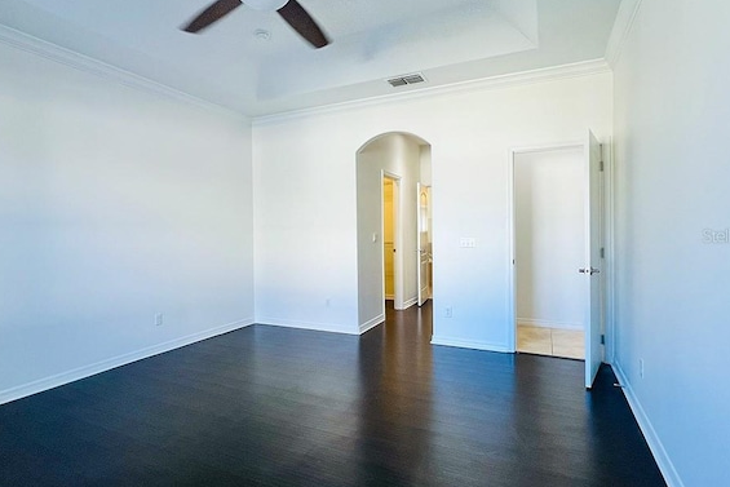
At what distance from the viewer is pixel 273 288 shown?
17.8ft

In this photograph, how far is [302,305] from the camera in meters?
5.23

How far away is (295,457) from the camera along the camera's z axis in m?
2.25

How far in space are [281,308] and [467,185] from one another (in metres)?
2.93

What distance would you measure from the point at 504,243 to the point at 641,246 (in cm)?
154

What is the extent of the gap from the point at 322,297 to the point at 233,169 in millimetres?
2051

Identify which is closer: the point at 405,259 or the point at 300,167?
the point at 300,167

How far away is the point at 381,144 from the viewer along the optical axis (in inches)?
218

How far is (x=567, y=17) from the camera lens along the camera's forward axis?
9.54 ft

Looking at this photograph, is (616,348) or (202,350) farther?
(202,350)

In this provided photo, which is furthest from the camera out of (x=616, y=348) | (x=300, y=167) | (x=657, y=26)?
(x=300, y=167)

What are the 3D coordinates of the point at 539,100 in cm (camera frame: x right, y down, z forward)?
(175, -144, 392)

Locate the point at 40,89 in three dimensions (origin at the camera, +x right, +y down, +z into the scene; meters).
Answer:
(-2.68, -1.27, 3.22)

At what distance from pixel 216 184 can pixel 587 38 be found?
13.7 ft

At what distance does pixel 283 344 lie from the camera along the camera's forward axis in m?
4.48

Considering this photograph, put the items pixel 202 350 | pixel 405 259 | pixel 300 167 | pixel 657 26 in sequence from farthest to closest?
pixel 405 259 > pixel 300 167 > pixel 202 350 > pixel 657 26

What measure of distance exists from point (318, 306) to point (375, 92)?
2727 mm

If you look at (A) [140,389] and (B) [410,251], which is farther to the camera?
(B) [410,251]

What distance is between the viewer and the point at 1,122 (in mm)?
3005

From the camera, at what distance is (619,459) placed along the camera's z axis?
7.19 ft

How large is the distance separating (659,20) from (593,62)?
1739mm

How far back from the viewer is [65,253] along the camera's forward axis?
3411mm

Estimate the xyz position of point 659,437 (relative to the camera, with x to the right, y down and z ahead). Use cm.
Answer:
(160, 105, 216)
